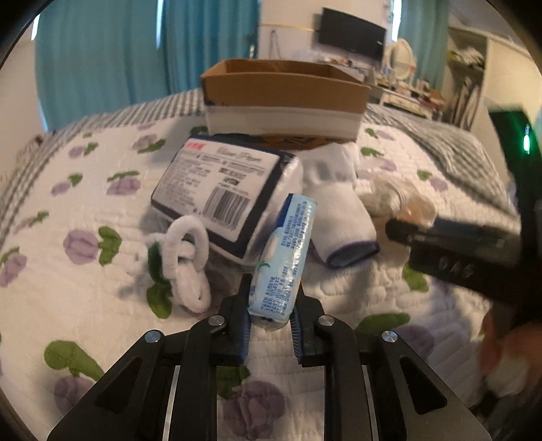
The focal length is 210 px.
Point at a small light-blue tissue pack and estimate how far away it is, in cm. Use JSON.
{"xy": [285, 258], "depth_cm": 9.5}
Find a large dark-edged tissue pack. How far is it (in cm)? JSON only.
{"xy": [224, 189], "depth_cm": 13.7}
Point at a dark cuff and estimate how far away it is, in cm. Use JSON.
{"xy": [353, 255], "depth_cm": 15.4}
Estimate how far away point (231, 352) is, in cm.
6.3
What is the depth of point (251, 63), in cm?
31.0
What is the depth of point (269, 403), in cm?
9.7
